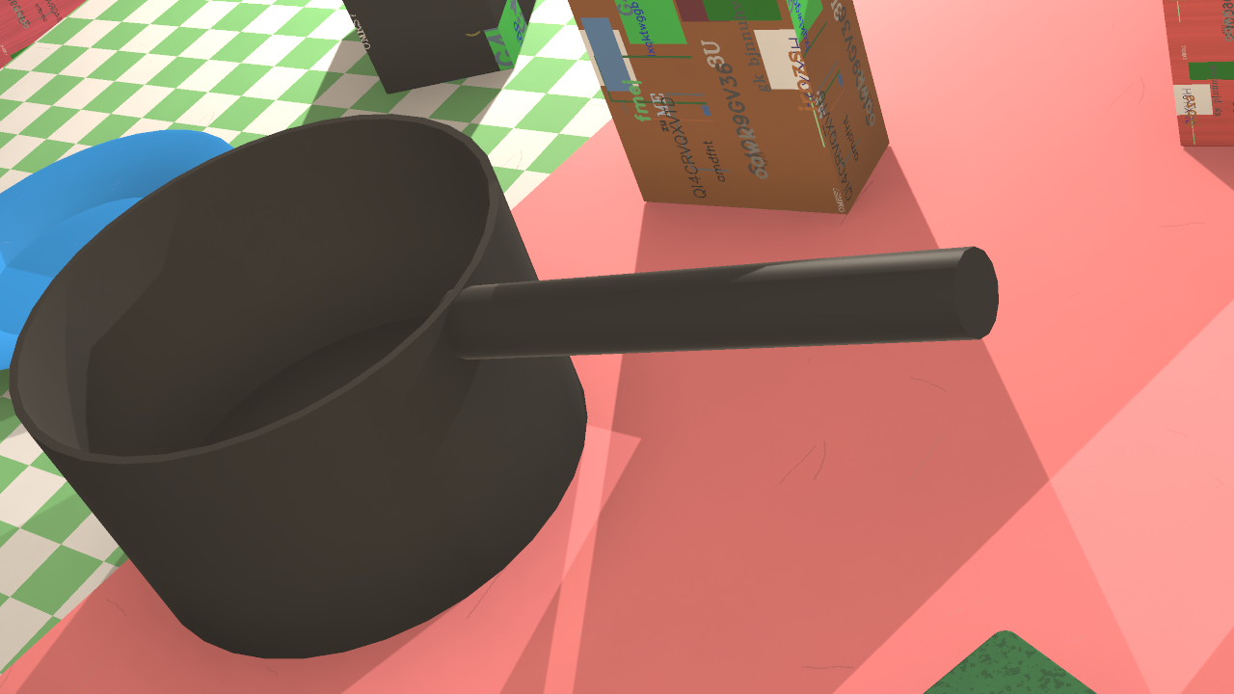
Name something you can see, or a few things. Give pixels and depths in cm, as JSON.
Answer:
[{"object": "pot", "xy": [417, 433], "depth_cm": 50.0}]

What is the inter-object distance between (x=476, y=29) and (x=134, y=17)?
29.8cm

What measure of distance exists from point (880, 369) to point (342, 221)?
8.27 inches

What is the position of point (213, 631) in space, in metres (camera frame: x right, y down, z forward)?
(-0.131, 0.093, 0.548)

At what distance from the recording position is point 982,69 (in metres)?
0.668

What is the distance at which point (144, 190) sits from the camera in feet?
2.636

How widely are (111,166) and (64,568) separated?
10.53 inches

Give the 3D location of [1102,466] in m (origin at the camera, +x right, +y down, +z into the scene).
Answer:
(0.143, 0.035, 0.497)

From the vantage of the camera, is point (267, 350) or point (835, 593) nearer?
point (835, 593)

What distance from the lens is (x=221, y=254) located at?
2.052ft

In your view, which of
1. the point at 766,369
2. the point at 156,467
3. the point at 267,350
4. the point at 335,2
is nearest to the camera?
the point at 156,467

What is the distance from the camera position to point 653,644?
500 millimetres

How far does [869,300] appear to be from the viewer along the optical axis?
0.402 meters

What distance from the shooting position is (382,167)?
60.8 cm

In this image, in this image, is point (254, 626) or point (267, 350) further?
point (267, 350)

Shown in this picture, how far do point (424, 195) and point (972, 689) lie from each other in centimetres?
28.8

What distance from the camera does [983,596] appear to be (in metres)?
0.475

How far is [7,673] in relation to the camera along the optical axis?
1.908 feet
